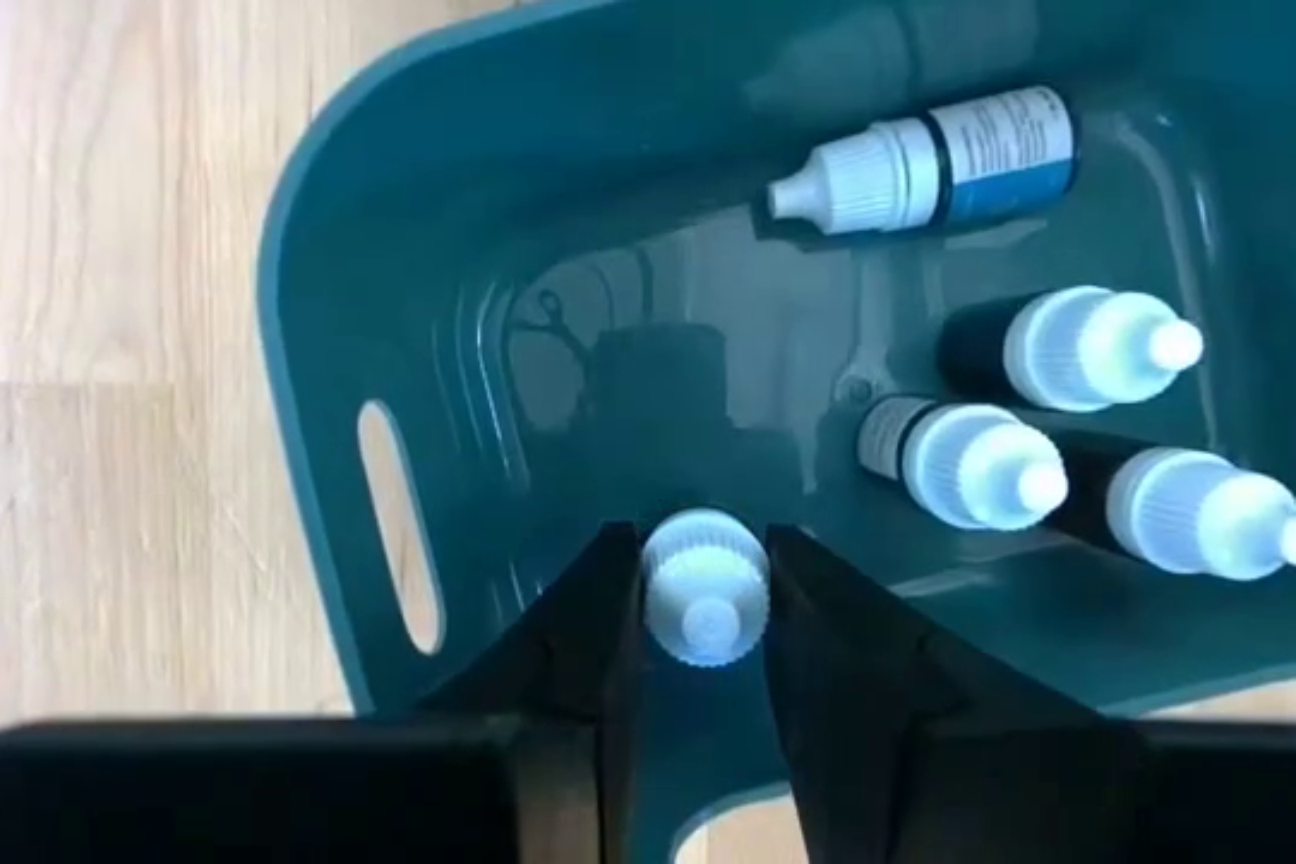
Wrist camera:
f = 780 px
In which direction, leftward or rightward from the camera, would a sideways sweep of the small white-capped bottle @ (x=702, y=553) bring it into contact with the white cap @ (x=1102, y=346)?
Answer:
Rightward
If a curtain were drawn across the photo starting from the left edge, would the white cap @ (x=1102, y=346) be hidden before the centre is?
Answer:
No
